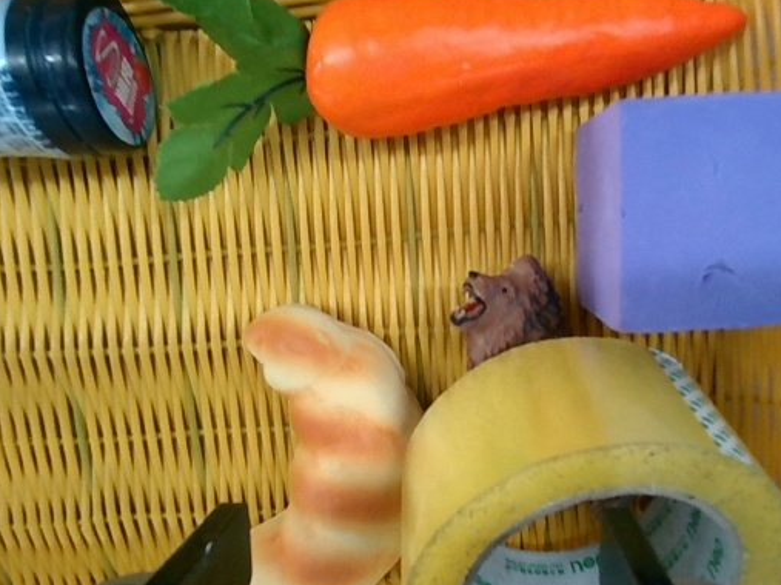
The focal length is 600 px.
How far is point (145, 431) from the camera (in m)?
0.231
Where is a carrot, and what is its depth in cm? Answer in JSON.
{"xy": [402, 62], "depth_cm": 17.8}
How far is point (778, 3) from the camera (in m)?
0.189
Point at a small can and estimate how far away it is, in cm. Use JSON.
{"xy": [63, 90], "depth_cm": 16.9}
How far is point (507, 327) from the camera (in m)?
0.192
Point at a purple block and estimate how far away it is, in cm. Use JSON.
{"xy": [707, 193], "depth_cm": 15.6}
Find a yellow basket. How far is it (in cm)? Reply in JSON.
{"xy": [130, 416], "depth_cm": 22.9}
